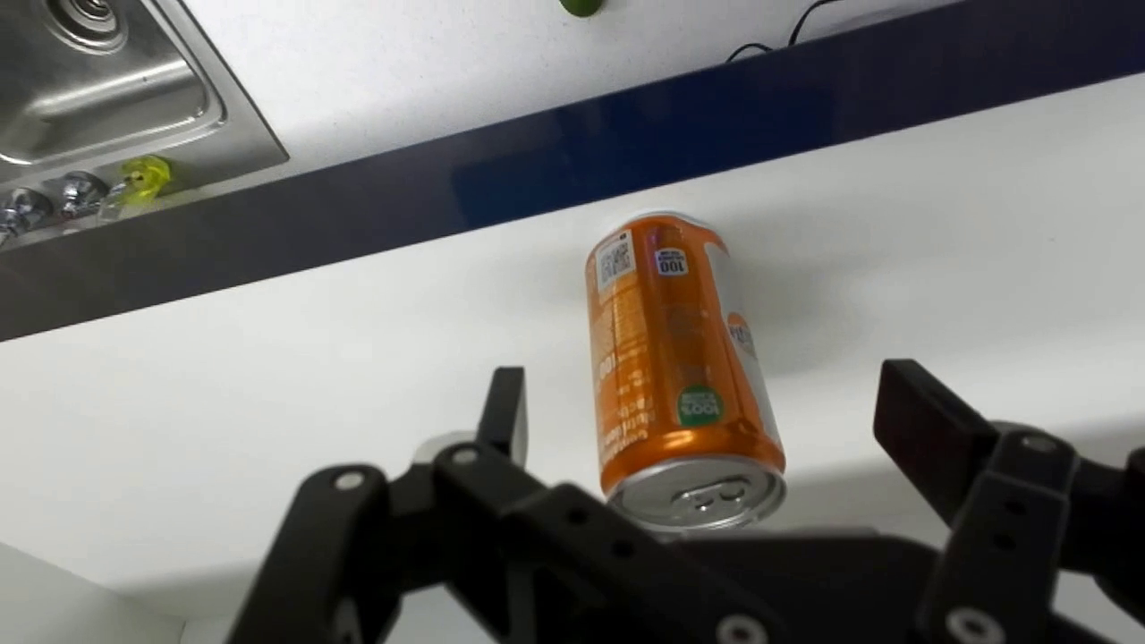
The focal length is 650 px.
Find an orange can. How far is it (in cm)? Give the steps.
Pixel: (675, 349)
Edges: (593, 378), (759, 367)
Size in pixels = sqrt((759 - 593)^2 + (378 - 367)^2) = 166 px
Actual size: about 5.5 cm
Distance = focal length * actual size / size in pixels = 650 * 5.5 / 166 = 21.5 cm
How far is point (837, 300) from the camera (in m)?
0.280
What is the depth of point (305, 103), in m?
0.903
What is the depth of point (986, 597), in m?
0.072
